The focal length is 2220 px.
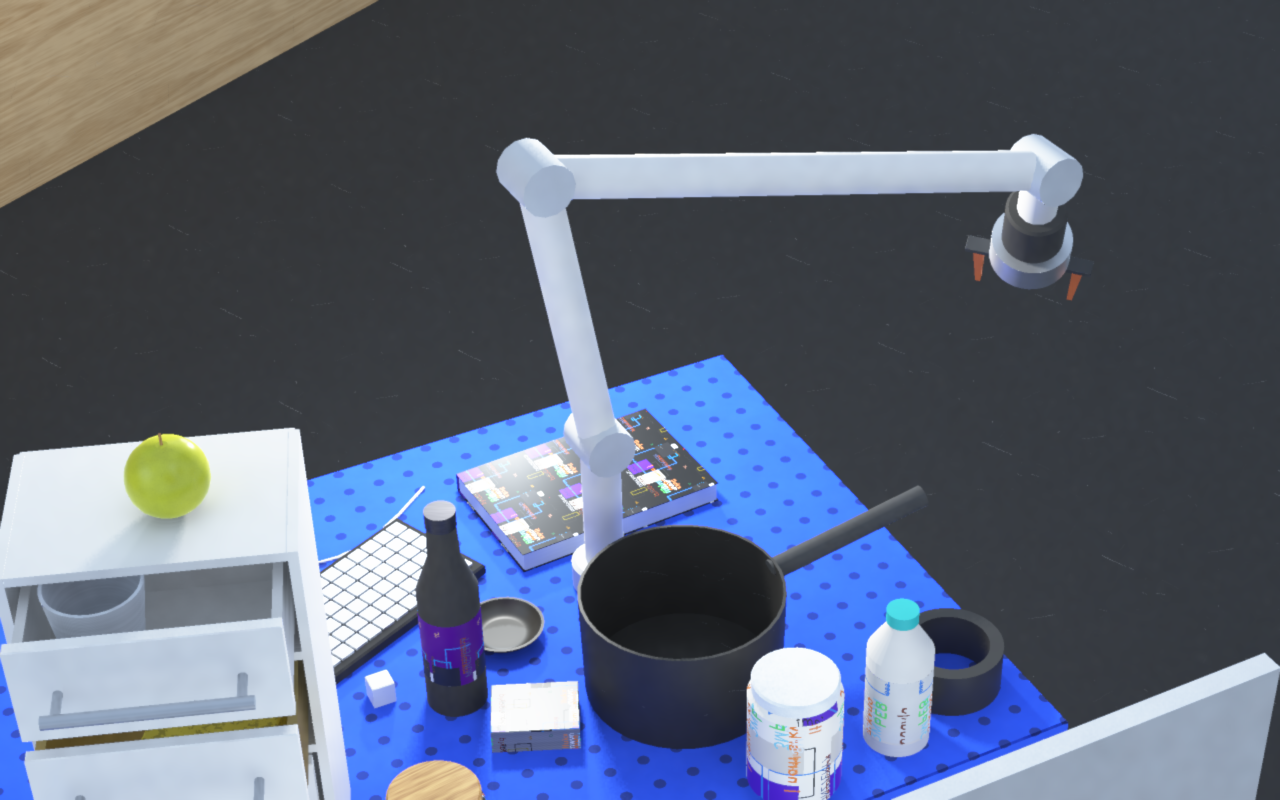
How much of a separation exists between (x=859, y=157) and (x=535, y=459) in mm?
561

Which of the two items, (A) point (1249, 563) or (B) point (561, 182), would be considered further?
(A) point (1249, 563)

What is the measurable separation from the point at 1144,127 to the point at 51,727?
3.373 m

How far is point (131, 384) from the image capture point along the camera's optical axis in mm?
3894

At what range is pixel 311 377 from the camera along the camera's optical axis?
389.7 centimetres

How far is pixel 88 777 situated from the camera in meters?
1.697

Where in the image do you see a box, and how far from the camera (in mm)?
[535,717], 2102 mm

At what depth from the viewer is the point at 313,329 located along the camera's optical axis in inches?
158.33

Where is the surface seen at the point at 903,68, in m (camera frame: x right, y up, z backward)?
(0.570, 0.718, -4.796)

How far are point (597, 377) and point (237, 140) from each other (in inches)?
104.66

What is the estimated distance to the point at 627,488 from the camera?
239.1cm

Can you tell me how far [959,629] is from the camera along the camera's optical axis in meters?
2.178

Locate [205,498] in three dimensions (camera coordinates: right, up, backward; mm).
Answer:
(-344, -78, -1756)

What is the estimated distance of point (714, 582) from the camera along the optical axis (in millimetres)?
2223

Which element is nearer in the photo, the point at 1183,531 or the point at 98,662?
the point at 98,662

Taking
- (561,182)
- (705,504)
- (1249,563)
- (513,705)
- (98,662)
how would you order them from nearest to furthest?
(98,662) < (561,182) < (513,705) < (705,504) < (1249,563)

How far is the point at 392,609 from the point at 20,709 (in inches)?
24.66

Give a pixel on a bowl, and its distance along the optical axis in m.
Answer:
(510,624), 2.246 m

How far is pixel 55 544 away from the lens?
1.714 meters
